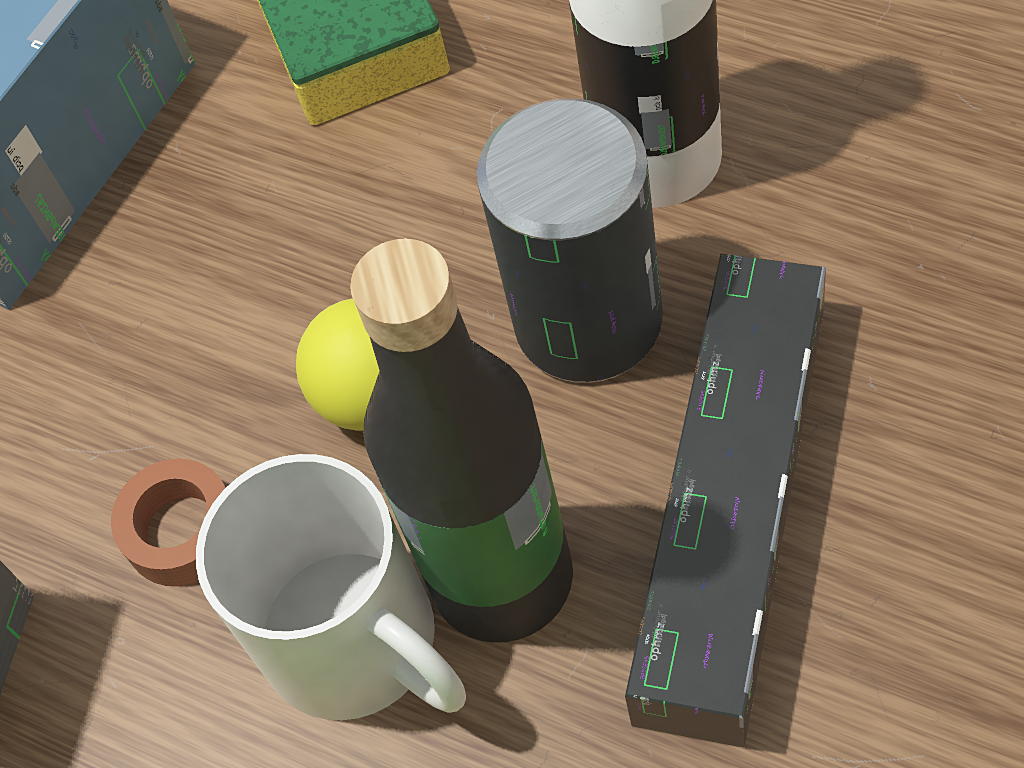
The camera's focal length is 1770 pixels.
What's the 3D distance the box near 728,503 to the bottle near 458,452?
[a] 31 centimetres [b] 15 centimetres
[b] 15 centimetres
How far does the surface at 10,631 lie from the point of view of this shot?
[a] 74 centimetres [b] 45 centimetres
[a] 74 centimetres
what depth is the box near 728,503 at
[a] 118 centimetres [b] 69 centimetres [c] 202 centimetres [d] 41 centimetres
[b] 69 centimetres
